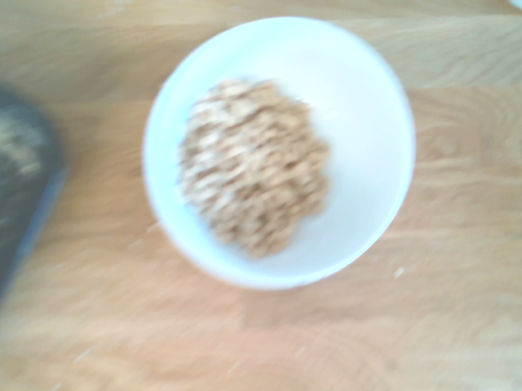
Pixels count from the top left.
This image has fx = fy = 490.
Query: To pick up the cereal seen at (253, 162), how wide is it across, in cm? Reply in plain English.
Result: The cereal seen at (253, 162) has a width of 9.6 centimetres.
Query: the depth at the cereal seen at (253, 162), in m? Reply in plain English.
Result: Along the camera's viewing axis, the cereal seen at (253, 162) is 0.318 metres out.
